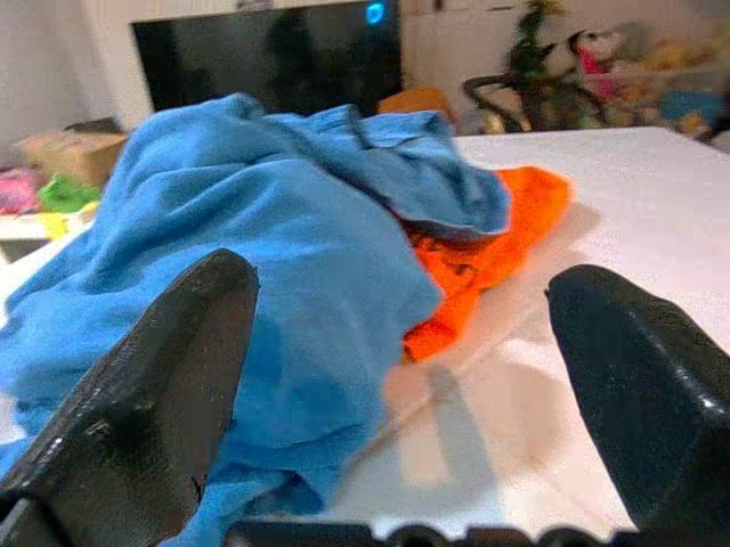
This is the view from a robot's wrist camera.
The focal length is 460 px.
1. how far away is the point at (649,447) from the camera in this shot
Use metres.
Around 0.071 metres.
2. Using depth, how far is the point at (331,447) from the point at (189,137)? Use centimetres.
Straight line: 13.4 centimetres.
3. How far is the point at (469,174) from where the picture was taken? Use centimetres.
About 29.3 centimetres from the camera.
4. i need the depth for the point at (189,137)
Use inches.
I'd say 7.5 inches.
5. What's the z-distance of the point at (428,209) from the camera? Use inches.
10.8 inches.
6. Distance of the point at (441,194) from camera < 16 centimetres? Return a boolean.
False
